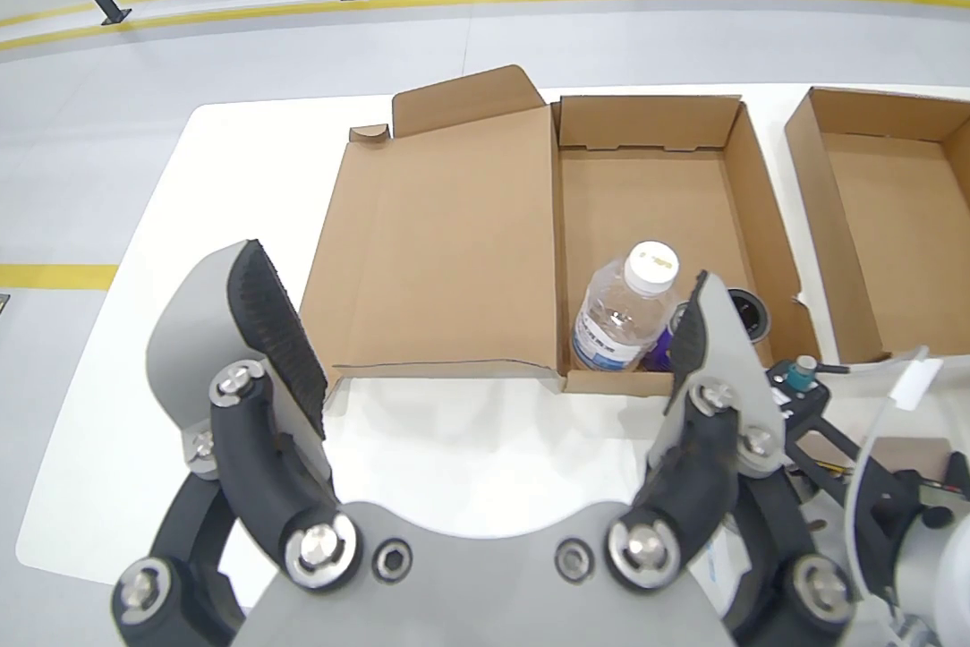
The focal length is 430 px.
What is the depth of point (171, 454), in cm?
40.3
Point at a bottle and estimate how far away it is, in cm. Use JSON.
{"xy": [630, 299], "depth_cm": 28.6}
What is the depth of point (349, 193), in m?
0.519
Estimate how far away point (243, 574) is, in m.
0.350
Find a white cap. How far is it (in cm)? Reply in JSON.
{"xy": [650, 266], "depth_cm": 26.3}
